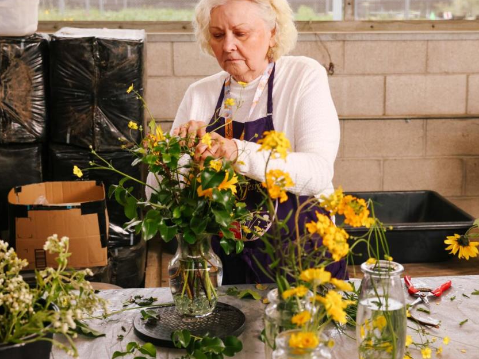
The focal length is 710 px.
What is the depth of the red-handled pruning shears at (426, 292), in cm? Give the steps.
Edges: (403, 279), (451, 285)
True size parallel to the image plane ≈ 11.3 cm
Apparent size = sqrt((451 - 403)^2 + (285 - 279)^2) = 48 px
Depth = focal length * true size / apparent size = 710 * 11.3 / 48 = 167.1 cm
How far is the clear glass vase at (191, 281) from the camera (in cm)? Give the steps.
Edges: (202, 236), (204, 316)
True size parallel to the image plane ≈ 16.4 cm
Apparent size = sqrt((204 - 202)^2 + (316 - 236)^2) = 80 px
Depth = focal length * true size / apparent size = 710 * 16.4 / 80 = 145.5 cm
